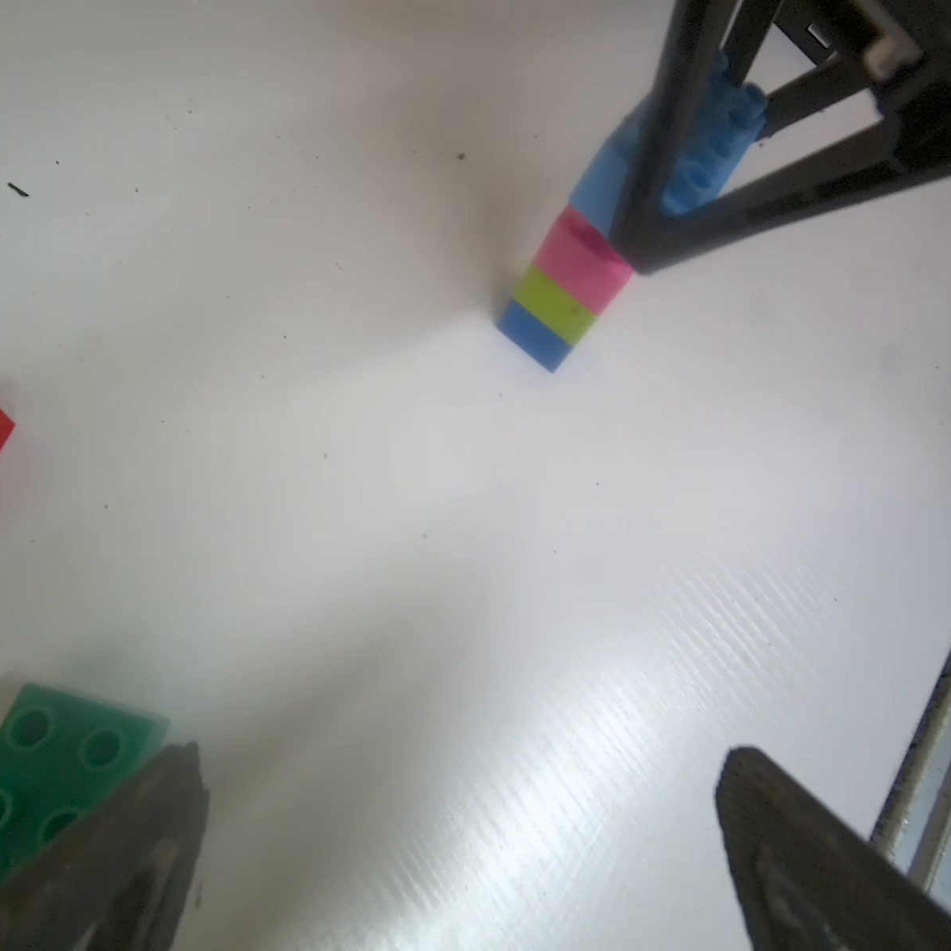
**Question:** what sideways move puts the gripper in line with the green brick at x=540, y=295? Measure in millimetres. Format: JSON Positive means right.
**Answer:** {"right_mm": 30}

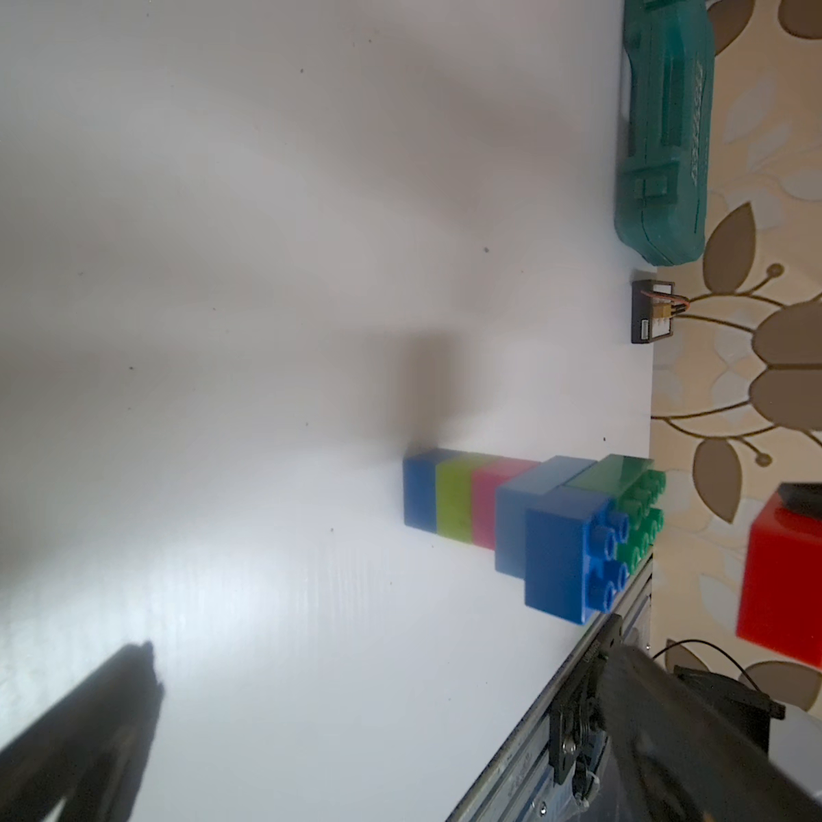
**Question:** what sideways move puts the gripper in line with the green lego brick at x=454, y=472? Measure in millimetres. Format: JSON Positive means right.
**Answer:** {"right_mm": 32}

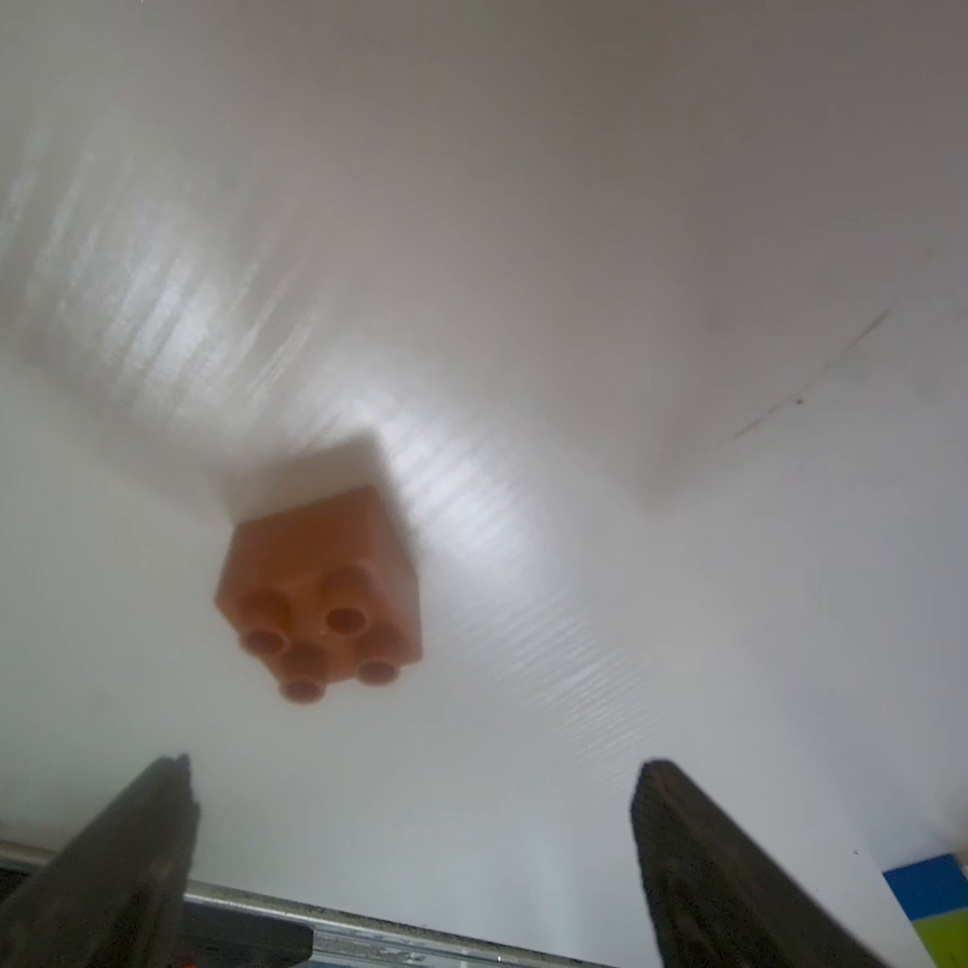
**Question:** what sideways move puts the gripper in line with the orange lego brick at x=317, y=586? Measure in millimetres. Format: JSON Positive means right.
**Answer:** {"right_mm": -18}

